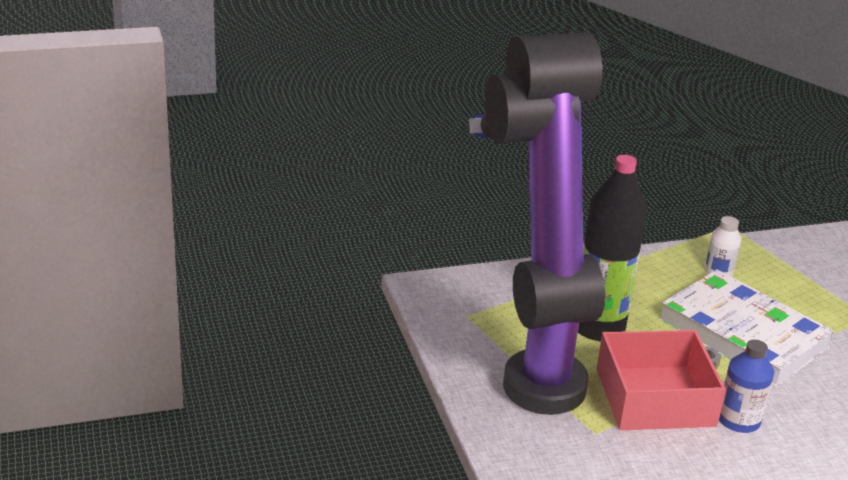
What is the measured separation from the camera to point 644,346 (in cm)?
197.2

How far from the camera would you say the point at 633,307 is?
213.8 cm

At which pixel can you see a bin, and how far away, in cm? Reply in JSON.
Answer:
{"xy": [659, 371], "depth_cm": 199.0}

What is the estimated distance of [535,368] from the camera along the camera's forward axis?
1.882 m

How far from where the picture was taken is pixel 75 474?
2.783 metres

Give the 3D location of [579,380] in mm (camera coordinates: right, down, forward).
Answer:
(233, 211, 1907)

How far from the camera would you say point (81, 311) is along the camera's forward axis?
2.763 m

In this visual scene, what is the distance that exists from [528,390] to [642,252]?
1.678ft

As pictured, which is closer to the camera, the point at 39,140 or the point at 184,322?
the point at 39,140

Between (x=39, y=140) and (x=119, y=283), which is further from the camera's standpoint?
(x=119, y=283)

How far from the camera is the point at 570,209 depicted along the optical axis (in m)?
1.782

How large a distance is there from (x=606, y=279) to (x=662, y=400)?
0.230 metres

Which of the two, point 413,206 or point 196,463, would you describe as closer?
point 196,463

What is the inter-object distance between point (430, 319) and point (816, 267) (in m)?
0.726

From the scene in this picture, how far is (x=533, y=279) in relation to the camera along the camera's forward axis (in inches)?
70.43

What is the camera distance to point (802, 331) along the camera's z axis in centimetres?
204.9

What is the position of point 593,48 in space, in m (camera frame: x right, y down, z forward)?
(0.232, -0.262, 1.741)

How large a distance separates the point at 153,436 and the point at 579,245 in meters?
1.449
